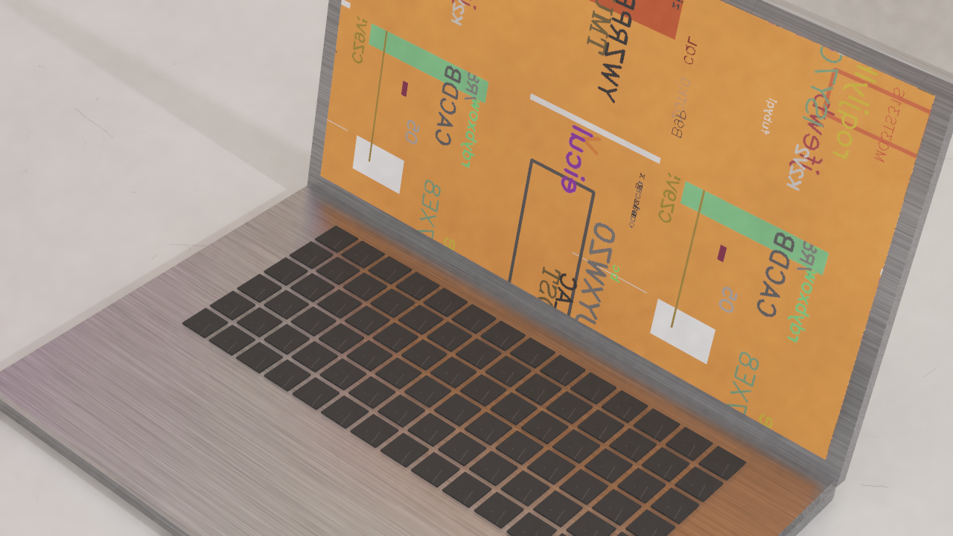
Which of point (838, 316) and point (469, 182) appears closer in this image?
point (838, 316)

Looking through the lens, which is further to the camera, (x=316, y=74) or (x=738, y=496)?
(x=316, y=74)

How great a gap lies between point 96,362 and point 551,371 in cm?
22.1

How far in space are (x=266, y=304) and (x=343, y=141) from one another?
108 millimetres

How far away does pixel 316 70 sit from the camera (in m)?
1.19

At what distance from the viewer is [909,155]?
0.83 m

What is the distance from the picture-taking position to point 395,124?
40.04 inches

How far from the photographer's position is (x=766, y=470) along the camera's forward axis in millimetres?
916

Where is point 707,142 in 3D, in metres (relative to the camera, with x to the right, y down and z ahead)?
(0.105, -0.057, 0.894)

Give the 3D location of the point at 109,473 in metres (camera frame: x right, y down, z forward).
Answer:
(-0.167, 0.093, 0.894)

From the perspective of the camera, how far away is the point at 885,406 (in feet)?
3.19

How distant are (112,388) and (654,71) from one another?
0.30m

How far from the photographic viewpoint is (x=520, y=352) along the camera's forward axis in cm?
97.1

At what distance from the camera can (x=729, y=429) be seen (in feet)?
3.07

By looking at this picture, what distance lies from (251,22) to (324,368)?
342mm

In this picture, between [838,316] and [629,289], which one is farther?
[629,289]

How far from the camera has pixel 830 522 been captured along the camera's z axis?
908 mm

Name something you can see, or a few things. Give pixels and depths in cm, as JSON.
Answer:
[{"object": "laptop", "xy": [529, 284], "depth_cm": 99.4}]
